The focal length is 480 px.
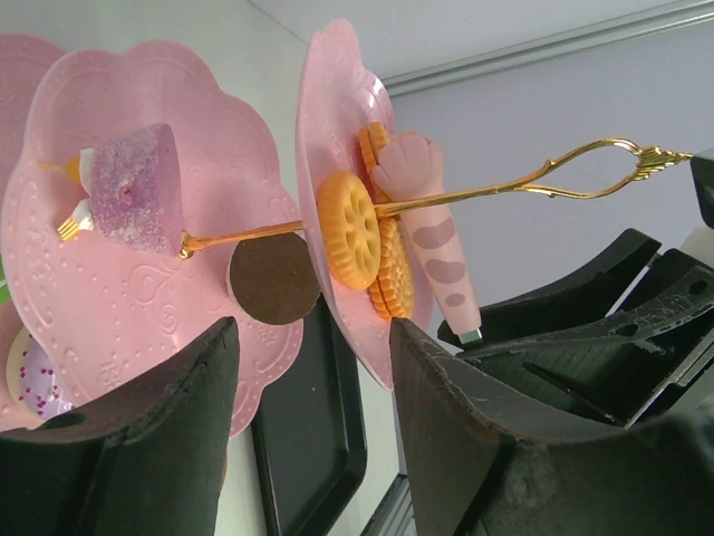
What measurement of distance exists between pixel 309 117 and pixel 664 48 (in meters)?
0.79

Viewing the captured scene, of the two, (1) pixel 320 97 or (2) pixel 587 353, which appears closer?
(1) pixel 320 97

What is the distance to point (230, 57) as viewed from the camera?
47.8 cm

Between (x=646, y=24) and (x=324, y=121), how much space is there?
30.39 inches

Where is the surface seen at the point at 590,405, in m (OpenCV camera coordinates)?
(0.110, 0.066, 0.236)

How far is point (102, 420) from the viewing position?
0.225 ft

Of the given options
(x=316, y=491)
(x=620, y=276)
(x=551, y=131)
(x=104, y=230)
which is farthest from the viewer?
(x=551, y=131)

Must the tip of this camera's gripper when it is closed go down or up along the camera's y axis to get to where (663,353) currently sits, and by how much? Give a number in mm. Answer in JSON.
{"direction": "down", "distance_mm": 20}

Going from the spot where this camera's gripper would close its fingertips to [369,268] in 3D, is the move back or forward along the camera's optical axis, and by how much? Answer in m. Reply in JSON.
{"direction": "forward", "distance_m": 0.032}

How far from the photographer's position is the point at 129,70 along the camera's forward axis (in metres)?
0.21

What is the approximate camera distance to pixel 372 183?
0.667ft

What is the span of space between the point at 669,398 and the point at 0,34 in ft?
1.26

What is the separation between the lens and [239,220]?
281 millimetres

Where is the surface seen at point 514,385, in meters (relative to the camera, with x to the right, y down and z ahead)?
(0.077, 0.058, 0.241)

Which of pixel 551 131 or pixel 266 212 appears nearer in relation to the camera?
pixel 266 212

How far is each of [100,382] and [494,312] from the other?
7.89 inches

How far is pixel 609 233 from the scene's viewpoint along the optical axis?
781 millimetres

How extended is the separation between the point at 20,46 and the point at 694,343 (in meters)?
0.37

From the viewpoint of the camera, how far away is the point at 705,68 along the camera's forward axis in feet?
2.37

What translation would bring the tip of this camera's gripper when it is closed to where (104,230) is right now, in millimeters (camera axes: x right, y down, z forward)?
(-85, -33, 31)

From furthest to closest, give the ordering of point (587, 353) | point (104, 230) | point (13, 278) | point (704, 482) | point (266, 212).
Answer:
point (266, 212) > point (587, 353) > point (104, 230) > point (13, 278) > point (704, 482)

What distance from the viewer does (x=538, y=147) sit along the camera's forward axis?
2.644 ft

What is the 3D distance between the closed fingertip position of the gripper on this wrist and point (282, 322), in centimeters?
11.9

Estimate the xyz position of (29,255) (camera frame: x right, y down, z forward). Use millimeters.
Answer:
(-119, -5, 163)

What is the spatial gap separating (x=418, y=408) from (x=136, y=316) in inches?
6.11

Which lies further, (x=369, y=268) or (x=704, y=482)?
(x=369, y=268)

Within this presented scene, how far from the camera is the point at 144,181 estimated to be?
17.1cm
